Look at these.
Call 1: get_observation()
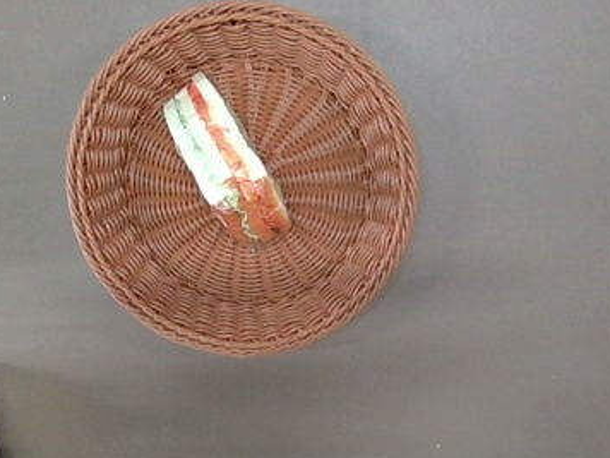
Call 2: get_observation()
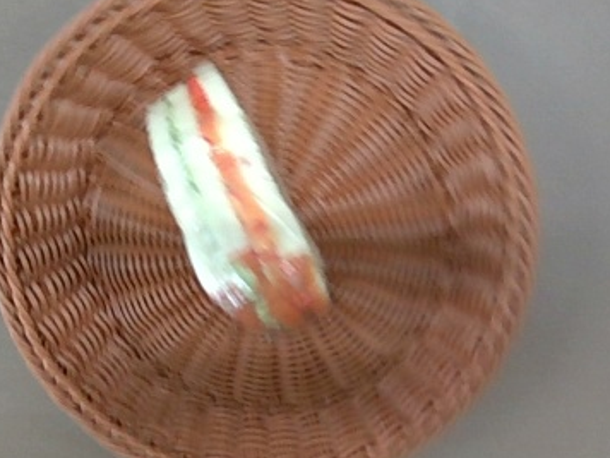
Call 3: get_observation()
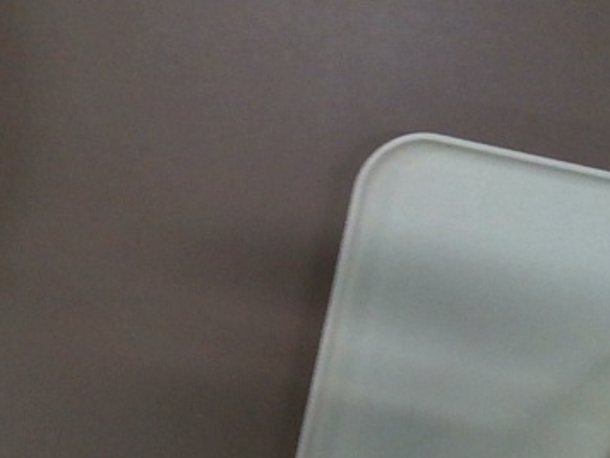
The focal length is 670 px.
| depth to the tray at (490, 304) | 13.5 inches |
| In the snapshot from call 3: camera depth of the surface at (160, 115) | 14.0 inches |
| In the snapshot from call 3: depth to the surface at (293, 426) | 14.5 inches |
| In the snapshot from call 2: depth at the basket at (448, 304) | 15.4 inches |
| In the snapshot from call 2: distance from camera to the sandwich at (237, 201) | 11.8 inches |
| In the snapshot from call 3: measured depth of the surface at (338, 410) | 14.3 inches |
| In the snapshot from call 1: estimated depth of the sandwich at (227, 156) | 19.9 inches |
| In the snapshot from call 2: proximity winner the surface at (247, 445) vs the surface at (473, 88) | the surface at (473, 88) |
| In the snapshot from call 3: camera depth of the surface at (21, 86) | 14.3 inches |
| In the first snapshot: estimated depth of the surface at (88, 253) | 22.6 inches |
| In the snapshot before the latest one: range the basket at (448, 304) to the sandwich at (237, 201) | 6.2 inches |
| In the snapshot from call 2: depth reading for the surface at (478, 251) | 14.8 inches |
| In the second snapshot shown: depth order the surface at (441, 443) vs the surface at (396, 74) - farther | the surface at (441, 443) |
